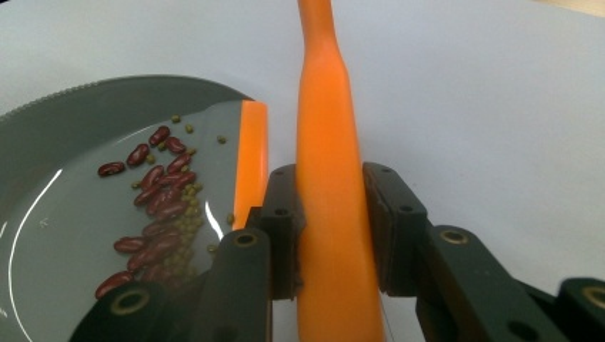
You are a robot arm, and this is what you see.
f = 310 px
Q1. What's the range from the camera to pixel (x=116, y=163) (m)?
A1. Approximately 0.189 m

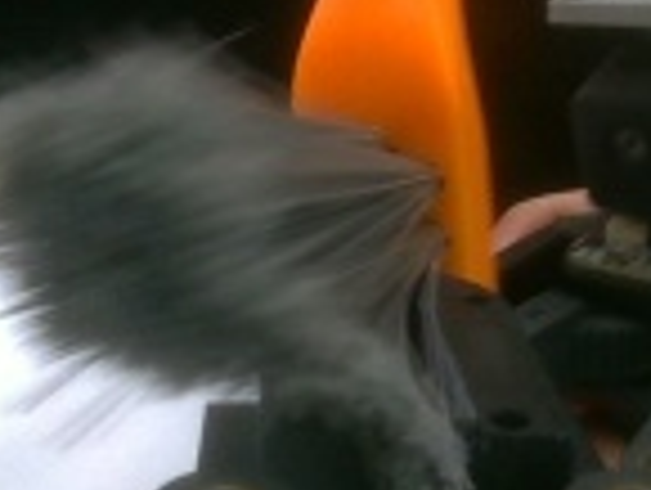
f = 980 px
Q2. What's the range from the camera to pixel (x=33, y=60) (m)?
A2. Approximately 1.349 m

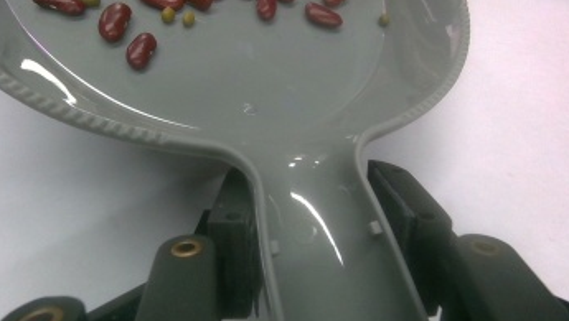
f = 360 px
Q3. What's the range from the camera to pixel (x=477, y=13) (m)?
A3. Approximately 0.223 m

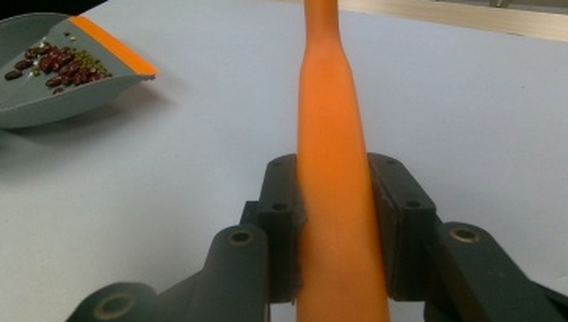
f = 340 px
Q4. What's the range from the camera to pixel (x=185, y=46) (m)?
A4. Approximately 0.387 m

